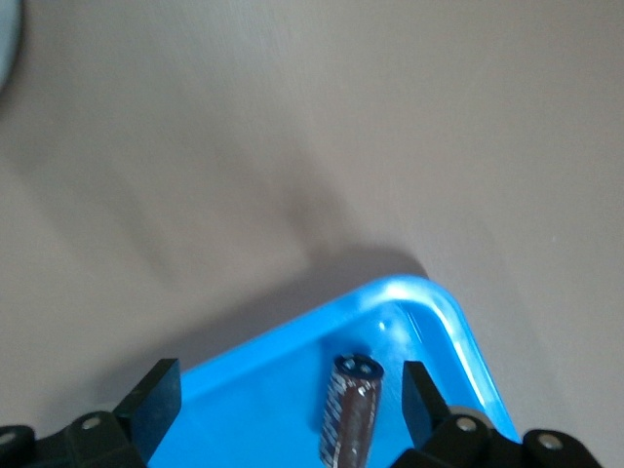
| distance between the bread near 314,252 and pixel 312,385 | not in frame |
